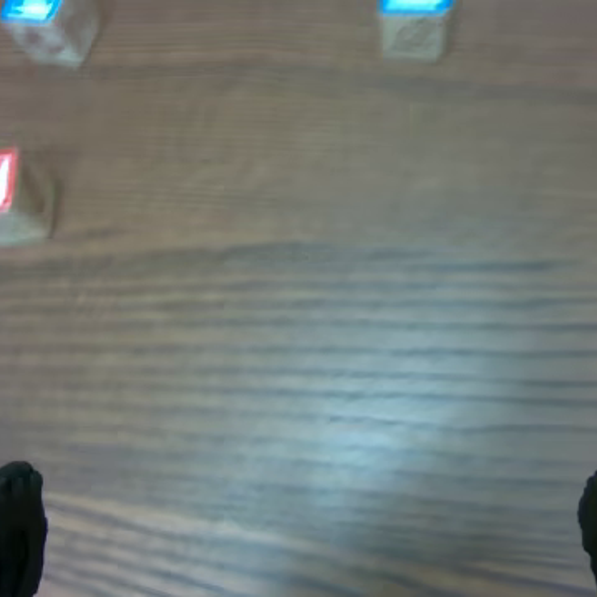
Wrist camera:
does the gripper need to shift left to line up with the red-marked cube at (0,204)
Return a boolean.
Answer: True
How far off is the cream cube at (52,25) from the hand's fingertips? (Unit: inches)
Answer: Approx. 10.8 inches.
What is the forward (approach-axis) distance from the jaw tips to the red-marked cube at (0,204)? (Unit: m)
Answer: Approx. 0.151 metres.
